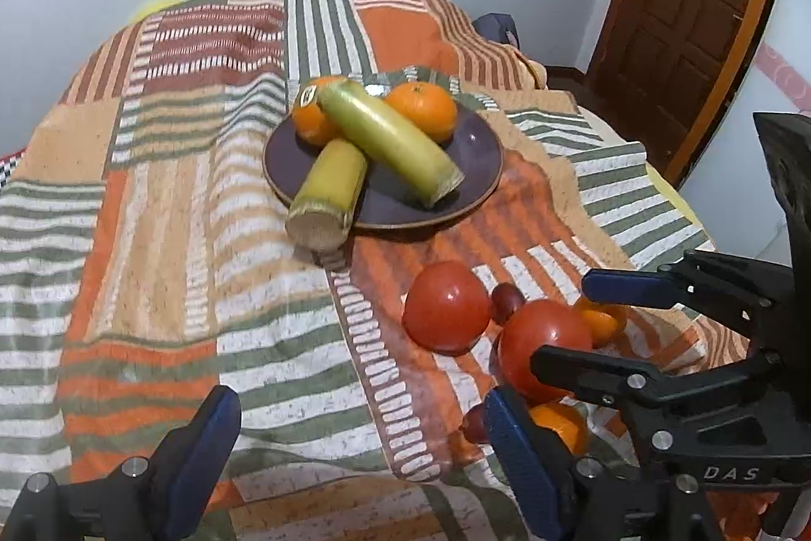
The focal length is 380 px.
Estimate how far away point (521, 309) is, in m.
0.174
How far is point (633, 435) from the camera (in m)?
0.089
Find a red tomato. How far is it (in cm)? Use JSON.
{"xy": [448, 306], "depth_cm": 17.7}
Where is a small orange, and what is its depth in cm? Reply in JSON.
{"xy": [428, 105], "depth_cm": 26.7}
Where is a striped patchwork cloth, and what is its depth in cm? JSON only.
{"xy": [136, 273], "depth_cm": 22.6}
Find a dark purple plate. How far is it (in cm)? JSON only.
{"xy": [387, 204], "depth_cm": 26.0}
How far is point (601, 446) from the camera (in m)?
0.151
